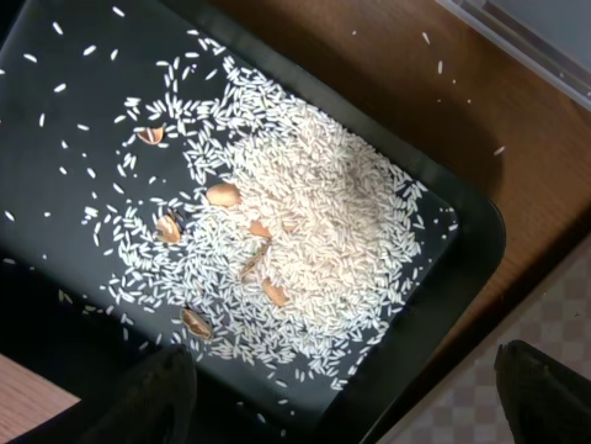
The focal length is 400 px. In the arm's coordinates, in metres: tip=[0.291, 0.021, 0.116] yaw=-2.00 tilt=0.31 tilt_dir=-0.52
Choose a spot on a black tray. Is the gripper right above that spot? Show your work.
Black tray: at (10, 164)
Going straight down, the gripper lands at: (334, 253)
Offset right in the image ≈ -0.172 m
Offset up in the image ≈ 0.046 m
Image right, in the arm's axes = (cos(yaw), sin(yaw)) = (cos(-2.00), sin(-2.00)) = (-0.416, -0.909)
Image up, in the arm's axes = (-sin(yaw), cos(yaw)) = (0.909, -0.416)
Move = offset right × image right + offset up × image up = -0.172 × (-0.416, -0.909) + 0.046 × (0.909, -0.416) = (0.113, 0.137) m
Goal = tip + move = (0.291, 0.021) + (0.113, 0.137) = (0.404, 0.158) m
Length of the move = √(0.113² + 0.137²) = 0.178 m
Lined up (within 0.02 m)? 0.178 ≥ 0.02, so no
